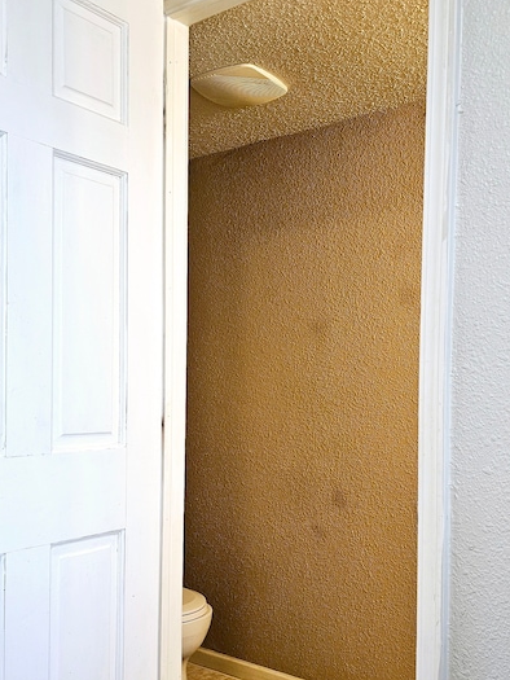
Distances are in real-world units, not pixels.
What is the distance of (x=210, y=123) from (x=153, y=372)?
1579 mm

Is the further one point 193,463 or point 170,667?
point 193,463

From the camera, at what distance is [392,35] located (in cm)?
229

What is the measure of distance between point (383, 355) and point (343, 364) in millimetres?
178

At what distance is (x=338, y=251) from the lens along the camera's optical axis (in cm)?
289

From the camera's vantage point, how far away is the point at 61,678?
4.84ft

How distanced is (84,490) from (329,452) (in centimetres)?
146

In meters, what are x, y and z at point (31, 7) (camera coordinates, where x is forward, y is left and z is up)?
(1.51, 0.44, 0.65)

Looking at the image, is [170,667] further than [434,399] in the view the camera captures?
Yes

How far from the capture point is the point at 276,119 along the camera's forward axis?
295 centimetres

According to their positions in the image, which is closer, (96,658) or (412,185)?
(96,658)

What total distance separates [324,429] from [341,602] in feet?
2.21

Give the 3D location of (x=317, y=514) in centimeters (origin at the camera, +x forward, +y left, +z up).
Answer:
(286, -25, -70)

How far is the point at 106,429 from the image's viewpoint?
1.62 m

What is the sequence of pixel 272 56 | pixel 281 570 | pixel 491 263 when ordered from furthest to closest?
pixel 281 570 → pixel 272 56 → pixel 491 263

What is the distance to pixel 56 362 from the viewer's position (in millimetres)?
1510

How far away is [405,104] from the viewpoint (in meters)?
2.77

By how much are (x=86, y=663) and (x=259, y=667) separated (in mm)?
1633

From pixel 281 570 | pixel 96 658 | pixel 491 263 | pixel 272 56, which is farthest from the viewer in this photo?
pixel 281 570

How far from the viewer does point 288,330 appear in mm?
3037

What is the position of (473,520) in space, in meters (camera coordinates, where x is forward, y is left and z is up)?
(1.22, -0.37, -0.31)

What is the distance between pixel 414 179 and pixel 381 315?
19.9 inches

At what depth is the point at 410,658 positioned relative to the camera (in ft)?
8.36
